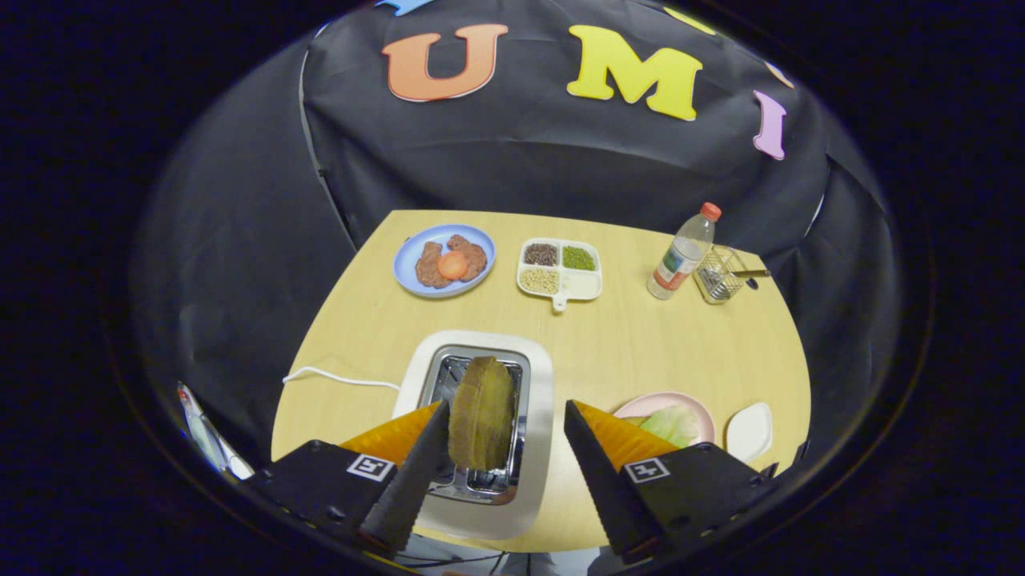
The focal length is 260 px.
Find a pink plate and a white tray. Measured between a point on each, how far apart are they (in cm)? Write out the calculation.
Pink plate: pixel (645, 405), depth ≈ 30.7 cm
White tray: pixel (578, 281), depth ≈ 46.9 cm
Offset across the image ≈ 22.4 cm
Depth offset = 46.9 - 30.7 = 16.2 cm
Total distance = √(offset across the image² + depth offset²) = √(22.4² + 16.2²) = 27.6 cm
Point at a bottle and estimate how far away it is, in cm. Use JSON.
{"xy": [692, 242], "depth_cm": 35.2}
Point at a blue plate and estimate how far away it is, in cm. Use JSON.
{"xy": [436, 234], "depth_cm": 52.9}
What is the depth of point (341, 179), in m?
0.582
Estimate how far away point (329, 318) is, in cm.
40.3
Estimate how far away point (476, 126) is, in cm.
50.8
